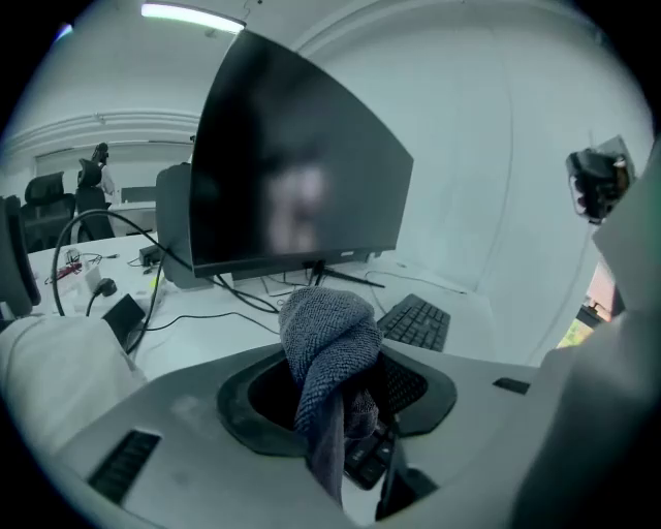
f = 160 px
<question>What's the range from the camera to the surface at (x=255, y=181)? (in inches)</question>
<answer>7.2 in</answer>
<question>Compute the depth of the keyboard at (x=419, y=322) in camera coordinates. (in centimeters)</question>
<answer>30.8 cm</answer>
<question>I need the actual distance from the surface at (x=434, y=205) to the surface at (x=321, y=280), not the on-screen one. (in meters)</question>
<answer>0.755 m</answer>
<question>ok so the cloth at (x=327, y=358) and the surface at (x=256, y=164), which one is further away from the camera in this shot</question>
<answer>The surface at (x=256, y=164)</answer>
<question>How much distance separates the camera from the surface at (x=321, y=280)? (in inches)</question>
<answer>17.1 in</answer>
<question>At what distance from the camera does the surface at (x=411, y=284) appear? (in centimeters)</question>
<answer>56.2 cm</answer>
